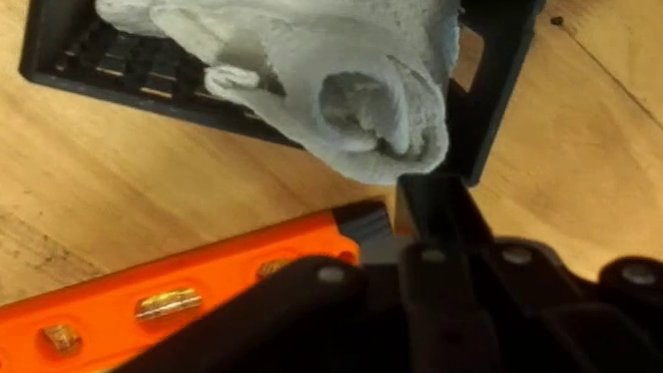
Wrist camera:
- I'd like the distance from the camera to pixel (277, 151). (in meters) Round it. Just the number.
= 0.35
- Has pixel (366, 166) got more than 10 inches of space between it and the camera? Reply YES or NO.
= NO
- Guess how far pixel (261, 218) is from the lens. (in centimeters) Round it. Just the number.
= 36
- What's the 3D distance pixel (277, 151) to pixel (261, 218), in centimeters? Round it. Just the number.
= 4
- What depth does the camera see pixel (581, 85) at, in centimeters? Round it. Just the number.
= 36
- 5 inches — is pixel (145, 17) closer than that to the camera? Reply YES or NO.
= NO
